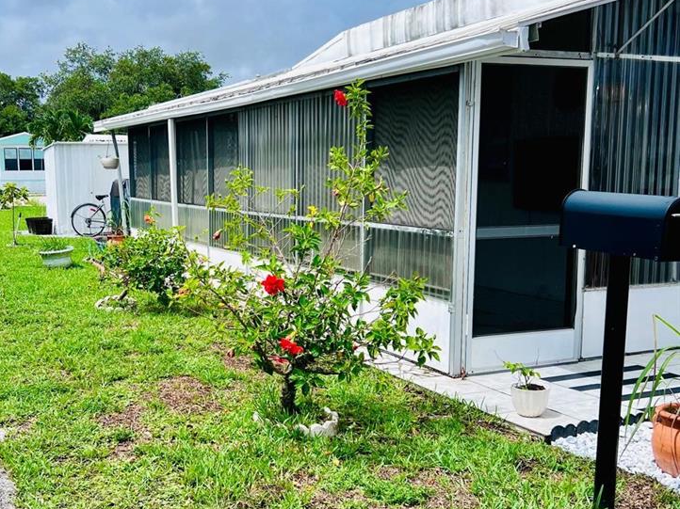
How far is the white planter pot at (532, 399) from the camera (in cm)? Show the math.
Opposite edges: (511, 401), (548, 401)
True size: about 23.1 cm
Size in pixels = 548 - 511 = 37 px
Focal length: about 780 px
Depth = focal length * true size / size in pixels = 780 * 23.1 / 37 = 487.0 cm
